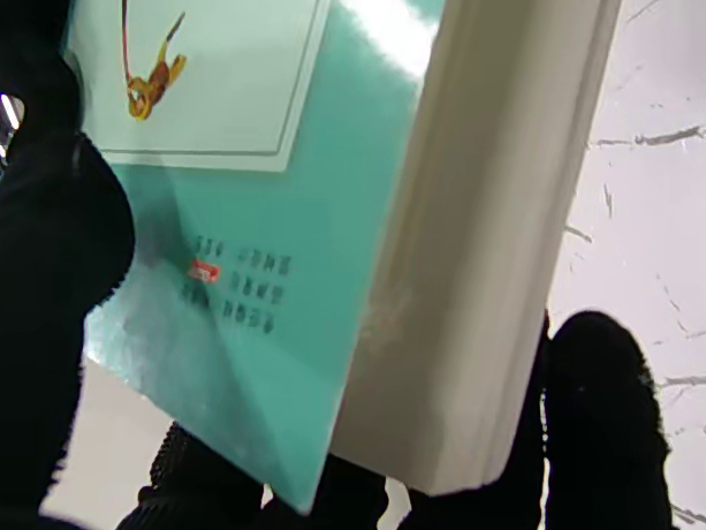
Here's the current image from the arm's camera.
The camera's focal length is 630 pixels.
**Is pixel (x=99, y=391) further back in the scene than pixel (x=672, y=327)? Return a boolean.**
True

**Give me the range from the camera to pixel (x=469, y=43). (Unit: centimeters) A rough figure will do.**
7 cm

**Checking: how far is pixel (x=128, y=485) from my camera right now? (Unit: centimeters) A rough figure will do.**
70 cm

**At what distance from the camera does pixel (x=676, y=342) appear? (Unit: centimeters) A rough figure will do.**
25 cm

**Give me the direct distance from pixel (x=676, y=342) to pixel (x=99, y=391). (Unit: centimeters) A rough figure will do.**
75 cm

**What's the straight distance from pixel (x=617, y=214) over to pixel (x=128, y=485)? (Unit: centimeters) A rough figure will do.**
62 cm

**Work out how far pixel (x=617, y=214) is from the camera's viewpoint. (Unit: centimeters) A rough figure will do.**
27 cm

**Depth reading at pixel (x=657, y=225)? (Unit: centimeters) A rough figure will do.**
25 cm

